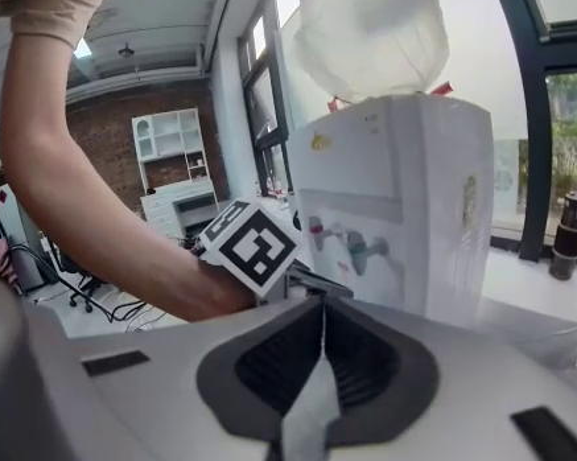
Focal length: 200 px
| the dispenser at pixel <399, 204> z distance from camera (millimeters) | 176 |
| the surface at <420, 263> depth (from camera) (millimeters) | 181 |
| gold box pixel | gold box not visible |
